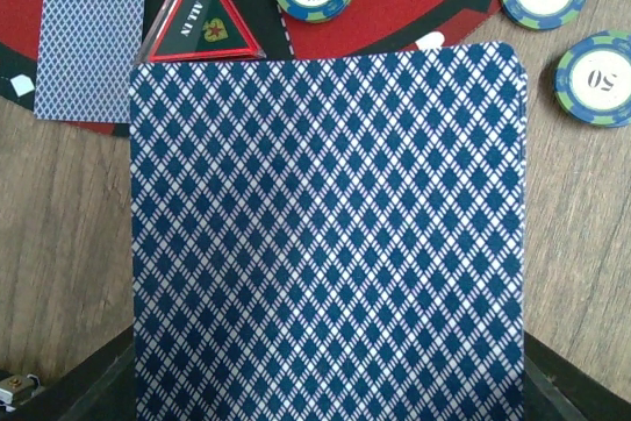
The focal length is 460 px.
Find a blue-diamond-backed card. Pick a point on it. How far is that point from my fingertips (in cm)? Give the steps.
Where the fingertips would meet: pixel (320, 335), depth ≈ 9.5 cm
Blue-diamond-backed card: pixel (329, 206), depth ≈ 6.9 cm
Ahead = object depth - fingertip depth = 6.9 - 9.5 = -2.6 cm
Right of the fingertips ≈ 0.1 cm
Down from the fingertips ≈ -2.9 cm
Distance = √(ahead² + right² + down²) = √((-2.6)² + 0.1² + (-2.9)²) = 3.9 cm
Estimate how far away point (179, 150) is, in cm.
7.2
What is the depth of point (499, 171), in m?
0.067
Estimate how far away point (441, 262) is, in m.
0.068
